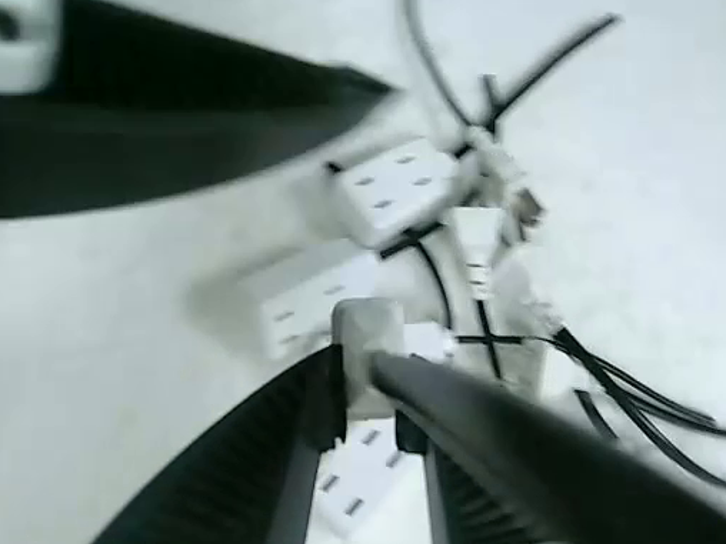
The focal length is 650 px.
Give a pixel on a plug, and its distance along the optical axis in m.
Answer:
(366,334), 0.129 m

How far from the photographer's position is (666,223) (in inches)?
12.32

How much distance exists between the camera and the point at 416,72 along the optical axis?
322 millimetres

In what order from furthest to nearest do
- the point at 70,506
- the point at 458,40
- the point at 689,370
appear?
the point at 458,40
the point at 689,370
the point at 70,506

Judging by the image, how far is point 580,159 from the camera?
1.043ft

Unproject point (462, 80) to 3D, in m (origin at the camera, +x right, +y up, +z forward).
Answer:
(0.050, 0.096, 0.325)

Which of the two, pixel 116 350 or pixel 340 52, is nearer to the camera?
pixel 116 350

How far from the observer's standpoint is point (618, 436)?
269 millimetres

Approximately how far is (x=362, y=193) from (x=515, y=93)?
0.114m

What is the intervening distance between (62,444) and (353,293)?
0.380 feet

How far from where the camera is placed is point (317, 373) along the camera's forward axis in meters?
0.124

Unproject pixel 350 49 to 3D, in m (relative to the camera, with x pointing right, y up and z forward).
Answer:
(-0.006, 0.109, 0.320)

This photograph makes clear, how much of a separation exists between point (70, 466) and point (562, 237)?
0.731 ft

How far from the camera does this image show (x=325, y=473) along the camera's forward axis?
0.737ft

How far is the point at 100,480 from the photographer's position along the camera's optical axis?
0.230 metres

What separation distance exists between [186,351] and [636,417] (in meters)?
0.184

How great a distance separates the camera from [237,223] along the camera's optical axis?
27.3 centimetres
